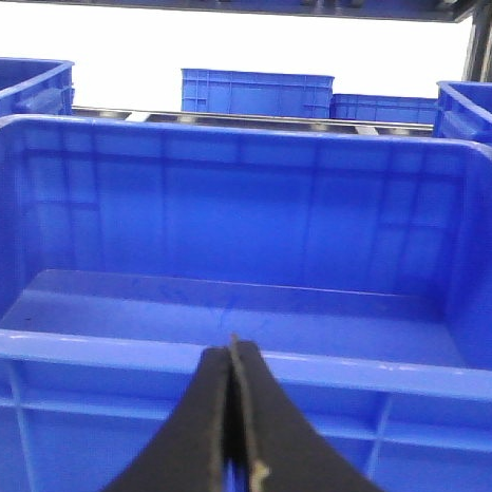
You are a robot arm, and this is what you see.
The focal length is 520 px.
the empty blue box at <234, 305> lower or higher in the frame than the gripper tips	higher
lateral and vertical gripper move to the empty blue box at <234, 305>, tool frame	0.8 cm right / 16.0 cm down
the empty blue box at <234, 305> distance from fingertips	38.0 cm
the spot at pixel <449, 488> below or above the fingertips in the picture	below
